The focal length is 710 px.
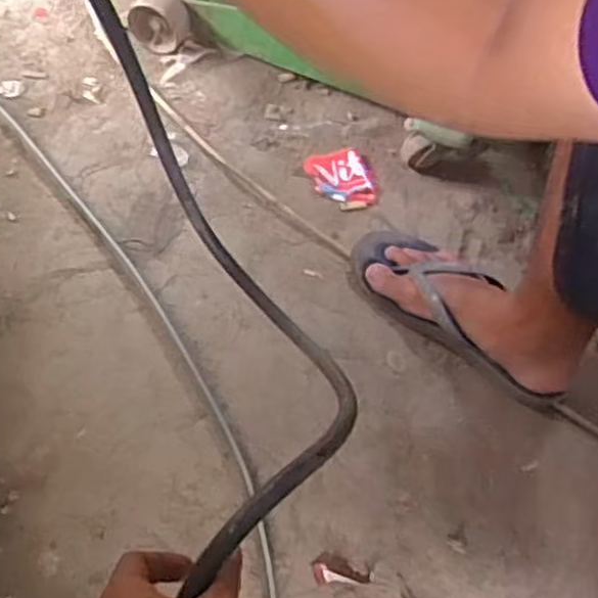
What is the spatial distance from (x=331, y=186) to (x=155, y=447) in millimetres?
440

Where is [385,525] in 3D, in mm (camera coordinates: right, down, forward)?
(85, 233, 780)

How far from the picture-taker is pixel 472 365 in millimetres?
904

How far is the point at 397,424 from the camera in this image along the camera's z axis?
0.837 meters

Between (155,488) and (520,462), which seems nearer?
(155,488)

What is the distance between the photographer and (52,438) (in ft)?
2.508

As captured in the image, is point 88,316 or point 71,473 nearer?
point 71,473

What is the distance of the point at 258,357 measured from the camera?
2.756 ft

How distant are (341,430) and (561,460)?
1.450 ft

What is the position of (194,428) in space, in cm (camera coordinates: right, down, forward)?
(-11.7, 14.2, 78.9)

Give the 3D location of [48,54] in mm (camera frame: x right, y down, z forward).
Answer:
(-391, -382, 1050)

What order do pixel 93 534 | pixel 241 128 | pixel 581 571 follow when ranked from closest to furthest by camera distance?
pixel 93 534
pixel 581 571
pixel 241 128

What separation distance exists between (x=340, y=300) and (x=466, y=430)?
0.684ft

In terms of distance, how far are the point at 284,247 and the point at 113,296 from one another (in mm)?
236

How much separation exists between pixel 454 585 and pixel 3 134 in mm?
790

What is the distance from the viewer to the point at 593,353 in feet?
3.214

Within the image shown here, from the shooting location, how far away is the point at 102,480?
75.3 centimetres

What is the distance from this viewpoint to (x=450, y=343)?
0.909m

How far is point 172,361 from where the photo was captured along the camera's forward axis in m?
0.821

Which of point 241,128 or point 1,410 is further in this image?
point 241,128

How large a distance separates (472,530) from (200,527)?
0.929 ft

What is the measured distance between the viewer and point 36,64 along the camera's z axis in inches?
40.74

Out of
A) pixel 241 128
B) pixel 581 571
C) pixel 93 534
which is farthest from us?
pixel 241 128
